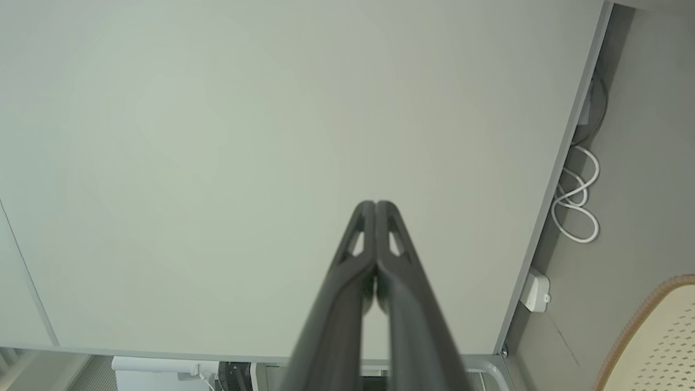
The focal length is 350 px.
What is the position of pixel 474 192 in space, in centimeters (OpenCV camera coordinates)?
(26.7, -0.6, 70.5)

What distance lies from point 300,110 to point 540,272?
0.713 metres

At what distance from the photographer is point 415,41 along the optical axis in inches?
22.93

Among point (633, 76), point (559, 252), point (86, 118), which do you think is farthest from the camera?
point (559, 252)

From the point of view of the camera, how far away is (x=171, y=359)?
95.7 centimetres

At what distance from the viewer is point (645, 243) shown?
52.5cm

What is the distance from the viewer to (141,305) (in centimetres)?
85.9

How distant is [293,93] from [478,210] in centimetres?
44.9

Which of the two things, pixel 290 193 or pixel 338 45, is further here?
pixel 290 193

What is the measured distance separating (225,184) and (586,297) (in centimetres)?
77.8

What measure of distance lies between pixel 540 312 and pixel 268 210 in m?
0.714

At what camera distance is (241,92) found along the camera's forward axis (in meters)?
0.630

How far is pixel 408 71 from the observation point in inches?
23.77

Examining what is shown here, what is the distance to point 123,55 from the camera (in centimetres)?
60.7

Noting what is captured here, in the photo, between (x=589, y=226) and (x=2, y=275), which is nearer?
(x=589, y=226)

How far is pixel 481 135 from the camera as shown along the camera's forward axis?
0.651 m

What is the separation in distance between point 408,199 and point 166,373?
0.862 meters

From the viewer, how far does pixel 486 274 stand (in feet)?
2.630

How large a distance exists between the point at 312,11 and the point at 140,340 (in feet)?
2.928

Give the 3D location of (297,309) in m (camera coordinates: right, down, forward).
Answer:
(-0.123, 0.281, 0.857)

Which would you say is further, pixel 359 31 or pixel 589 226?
pixel 589 226

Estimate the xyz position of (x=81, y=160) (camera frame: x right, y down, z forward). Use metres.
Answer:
(-0.515, -0.068, 0.695)

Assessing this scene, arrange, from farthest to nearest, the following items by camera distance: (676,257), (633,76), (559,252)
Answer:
(559,252) > (633,76) > (676,257)
